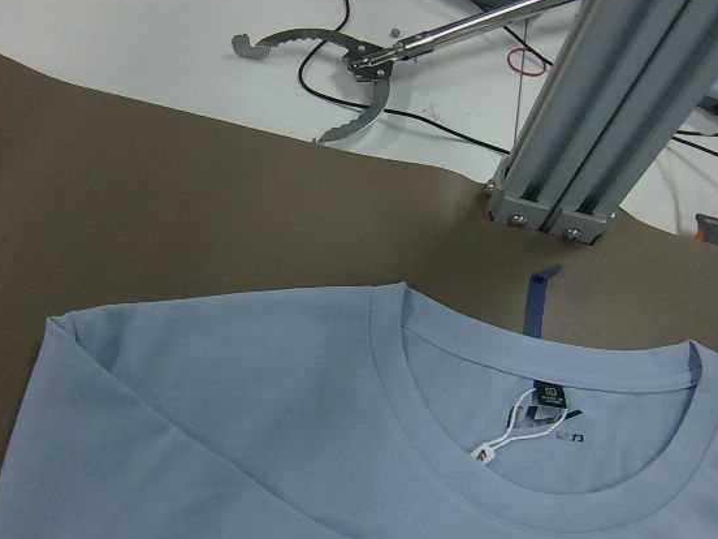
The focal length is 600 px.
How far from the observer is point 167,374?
285mm

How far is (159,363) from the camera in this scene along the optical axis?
28.8 cm

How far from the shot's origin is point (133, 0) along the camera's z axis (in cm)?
59.0

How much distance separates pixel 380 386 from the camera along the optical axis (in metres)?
0.294

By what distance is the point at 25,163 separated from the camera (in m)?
0.342

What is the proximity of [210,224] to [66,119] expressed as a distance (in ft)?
0.374

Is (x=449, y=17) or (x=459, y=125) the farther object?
(x=449, y=17)

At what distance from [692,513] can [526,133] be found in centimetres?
20.2

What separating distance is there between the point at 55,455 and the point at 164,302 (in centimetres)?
8.3

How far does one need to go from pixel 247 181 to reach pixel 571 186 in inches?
7.11

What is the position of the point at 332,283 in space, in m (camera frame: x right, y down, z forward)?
(-0.014, 0.007, 0.323)

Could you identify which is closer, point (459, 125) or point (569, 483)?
point (569, 483)

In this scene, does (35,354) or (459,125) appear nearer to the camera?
(35,354)

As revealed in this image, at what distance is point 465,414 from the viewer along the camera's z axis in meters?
0.292

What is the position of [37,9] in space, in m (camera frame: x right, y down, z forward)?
(-0.296, -0.239, 0.566)

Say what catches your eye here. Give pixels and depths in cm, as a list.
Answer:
- white paper tag [489, 455]: 28.2 cm
- small black square neck label [550, 396]: 29.9 cm
- grey characters [569, 438]: 29.1 cm

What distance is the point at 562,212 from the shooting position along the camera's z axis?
333 mm

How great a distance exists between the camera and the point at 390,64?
550 mm
